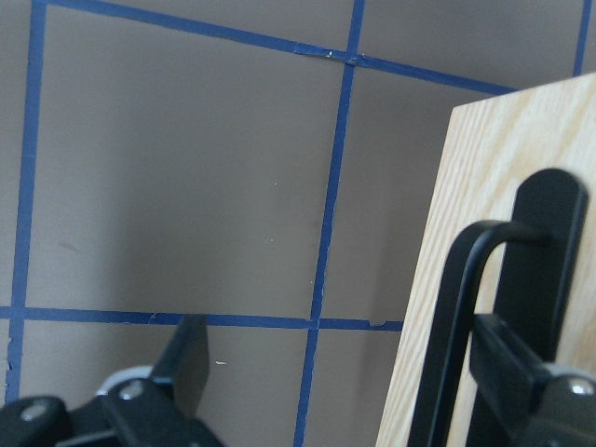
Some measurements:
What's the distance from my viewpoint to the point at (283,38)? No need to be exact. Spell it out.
Thirty-six centimetres.
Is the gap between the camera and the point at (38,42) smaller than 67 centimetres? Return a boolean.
True
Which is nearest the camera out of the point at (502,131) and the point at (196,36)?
The point at (502,131).
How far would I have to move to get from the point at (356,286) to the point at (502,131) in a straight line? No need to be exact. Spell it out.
Twenty-three centimetres.
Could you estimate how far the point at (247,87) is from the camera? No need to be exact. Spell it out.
Thirty-six centimetres.
